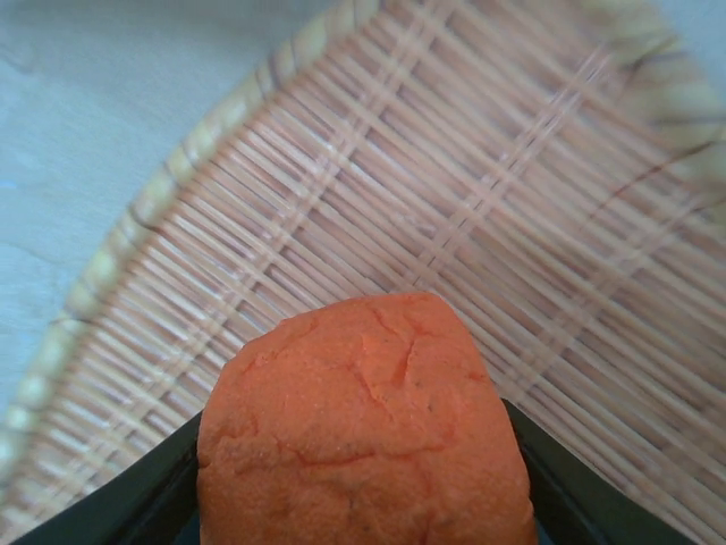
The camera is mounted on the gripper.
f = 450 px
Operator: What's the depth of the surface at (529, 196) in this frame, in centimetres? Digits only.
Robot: 11.4
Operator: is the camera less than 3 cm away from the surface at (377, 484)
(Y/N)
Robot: N.
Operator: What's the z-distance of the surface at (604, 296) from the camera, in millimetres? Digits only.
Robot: 111
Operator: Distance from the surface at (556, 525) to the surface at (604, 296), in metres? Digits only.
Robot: 0.065
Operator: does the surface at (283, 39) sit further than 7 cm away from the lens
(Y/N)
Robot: Y.
